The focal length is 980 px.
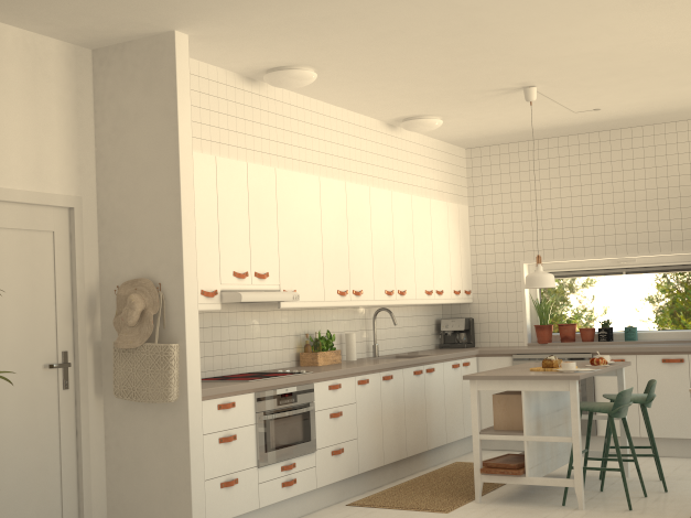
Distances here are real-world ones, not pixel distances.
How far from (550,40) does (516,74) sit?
2.72 ft

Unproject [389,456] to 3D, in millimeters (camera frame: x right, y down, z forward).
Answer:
(332, 1497, 7394)

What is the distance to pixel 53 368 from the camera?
5.22 metres

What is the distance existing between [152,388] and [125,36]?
1.95 m

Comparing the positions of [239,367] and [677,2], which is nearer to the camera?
[677,2]

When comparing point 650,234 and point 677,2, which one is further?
point 650,234

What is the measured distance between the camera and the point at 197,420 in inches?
207

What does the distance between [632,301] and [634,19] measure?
4107mm

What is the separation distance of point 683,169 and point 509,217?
1.63m

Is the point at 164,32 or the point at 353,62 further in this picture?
the point at 353,62

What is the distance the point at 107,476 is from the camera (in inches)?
215

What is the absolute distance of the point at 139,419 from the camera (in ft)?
17.6

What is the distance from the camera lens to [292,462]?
20.3 ft

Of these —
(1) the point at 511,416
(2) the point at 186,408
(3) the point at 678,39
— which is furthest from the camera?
(1) the point at 511,416

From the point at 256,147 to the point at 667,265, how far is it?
4410 mm

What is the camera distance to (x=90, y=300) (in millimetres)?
5460

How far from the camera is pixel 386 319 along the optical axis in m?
8.75

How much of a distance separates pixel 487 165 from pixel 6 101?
5.65 metres

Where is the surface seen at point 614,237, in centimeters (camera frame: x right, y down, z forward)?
(246, -19, 909)

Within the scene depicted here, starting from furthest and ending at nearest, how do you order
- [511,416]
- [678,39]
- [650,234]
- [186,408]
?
1. [650,234]
2. [511,416]
3. [678,39]
4. [186,408]

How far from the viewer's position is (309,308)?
758cm

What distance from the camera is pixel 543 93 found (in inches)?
292

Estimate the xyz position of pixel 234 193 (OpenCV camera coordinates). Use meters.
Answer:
(-0.71, -0.42, 6.20)
